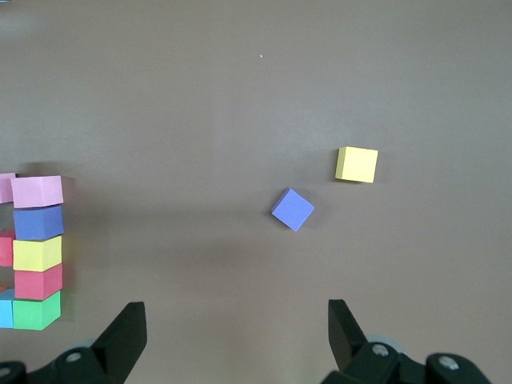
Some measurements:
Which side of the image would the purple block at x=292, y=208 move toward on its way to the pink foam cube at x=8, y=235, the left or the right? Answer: left
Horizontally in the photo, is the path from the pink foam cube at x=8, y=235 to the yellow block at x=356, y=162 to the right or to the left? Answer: right
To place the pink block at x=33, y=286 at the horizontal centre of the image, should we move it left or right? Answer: right
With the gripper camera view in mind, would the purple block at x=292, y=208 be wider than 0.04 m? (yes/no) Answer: Yes.
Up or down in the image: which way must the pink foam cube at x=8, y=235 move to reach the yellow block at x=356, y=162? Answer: up
